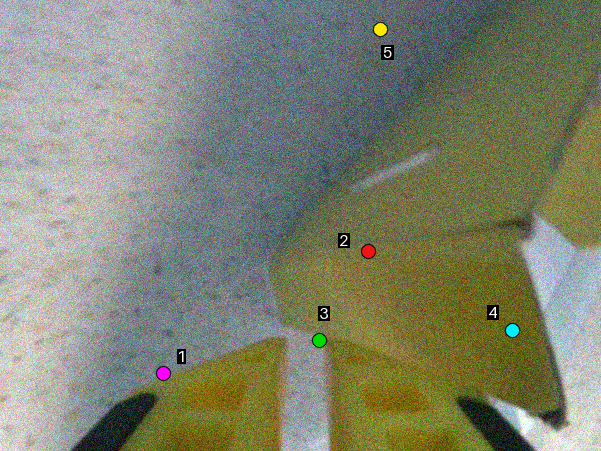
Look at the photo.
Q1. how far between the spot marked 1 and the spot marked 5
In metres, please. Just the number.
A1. 0.215

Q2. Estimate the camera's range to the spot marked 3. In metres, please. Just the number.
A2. 0.179

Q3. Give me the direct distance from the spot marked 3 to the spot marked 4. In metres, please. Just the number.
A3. 0.117

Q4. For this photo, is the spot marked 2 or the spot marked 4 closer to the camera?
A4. spot marked 4

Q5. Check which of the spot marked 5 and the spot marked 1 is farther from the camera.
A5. spot marked 5

